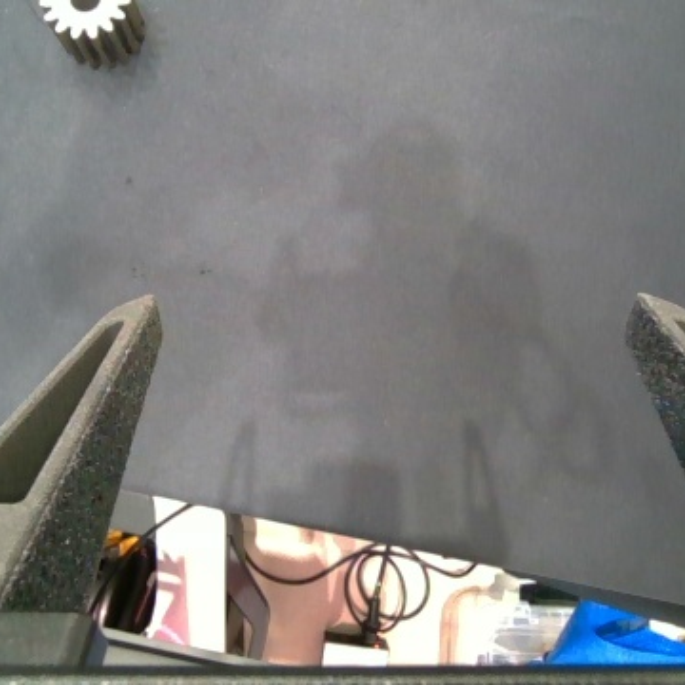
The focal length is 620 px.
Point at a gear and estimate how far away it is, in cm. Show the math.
Pixel: (94, 31)
Edge pixels: (58, 34), (143, 34)
Size in pixels = 143 - 58 = 85 px
Real size ≈ 3.9 cm
Distance = focal length * real size / size in pixels = 620 * 3.9 / 85 = 28.4 cm
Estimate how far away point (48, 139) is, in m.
0.302
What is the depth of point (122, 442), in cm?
10.8
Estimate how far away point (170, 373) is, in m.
0.285
